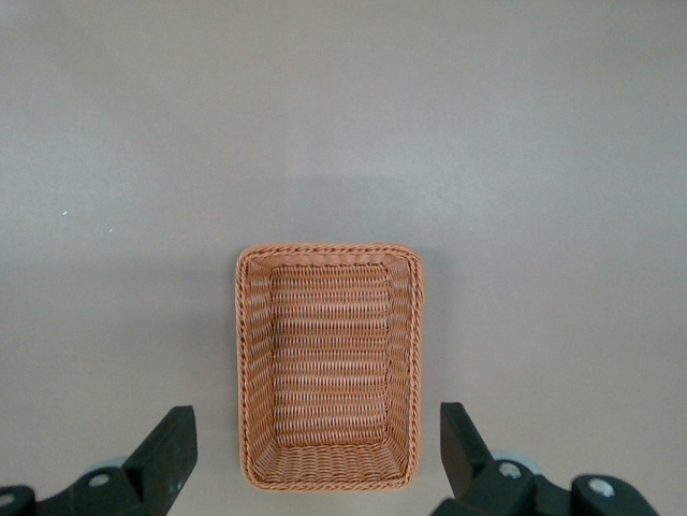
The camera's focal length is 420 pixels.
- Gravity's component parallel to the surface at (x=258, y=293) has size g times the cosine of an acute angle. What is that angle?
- Approximately 28 deg
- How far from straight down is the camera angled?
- Approximately 5 deg
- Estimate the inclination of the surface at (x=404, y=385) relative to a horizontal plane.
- Approximately 63 deg
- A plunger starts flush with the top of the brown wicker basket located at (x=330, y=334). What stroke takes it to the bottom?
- Approximately 0.057 m
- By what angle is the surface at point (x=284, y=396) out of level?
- Approximately 0 deg
